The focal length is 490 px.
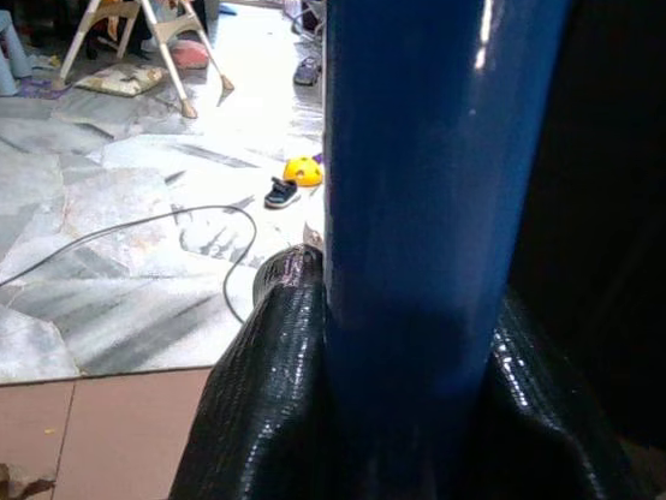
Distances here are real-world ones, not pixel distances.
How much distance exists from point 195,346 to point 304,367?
1102 millimetres

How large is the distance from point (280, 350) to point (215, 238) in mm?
1425

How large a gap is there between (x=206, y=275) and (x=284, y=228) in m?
0.326

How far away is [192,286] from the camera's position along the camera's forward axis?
4.145ft

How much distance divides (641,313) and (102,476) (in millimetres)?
1022

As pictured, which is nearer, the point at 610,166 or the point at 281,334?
the point at 281,334

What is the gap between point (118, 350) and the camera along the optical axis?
3.484 feet

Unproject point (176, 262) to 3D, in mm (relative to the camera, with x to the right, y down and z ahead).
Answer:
(-423, 33, 1330)

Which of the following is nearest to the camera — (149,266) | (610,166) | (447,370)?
(447,370)

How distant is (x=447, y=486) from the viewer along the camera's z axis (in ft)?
0.221

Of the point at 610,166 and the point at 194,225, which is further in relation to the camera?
the point at 194,225

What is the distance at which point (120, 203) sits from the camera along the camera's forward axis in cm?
152.9

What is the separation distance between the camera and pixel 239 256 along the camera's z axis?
139.1 centimetres

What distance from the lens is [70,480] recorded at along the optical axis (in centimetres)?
84.2

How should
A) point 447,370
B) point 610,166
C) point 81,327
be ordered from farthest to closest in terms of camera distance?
point 81,327 → point 610,166 → point 447,370

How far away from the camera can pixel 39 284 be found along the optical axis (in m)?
1.190

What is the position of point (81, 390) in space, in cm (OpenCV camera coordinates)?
(-49.4, 27.5, 97.2)

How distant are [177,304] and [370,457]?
1206 millimetres

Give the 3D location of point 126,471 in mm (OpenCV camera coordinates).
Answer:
(-359, 387, 864)

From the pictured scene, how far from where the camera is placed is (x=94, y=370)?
3.318ft

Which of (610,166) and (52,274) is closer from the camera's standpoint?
(610,166)

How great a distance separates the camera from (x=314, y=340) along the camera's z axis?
65 mm
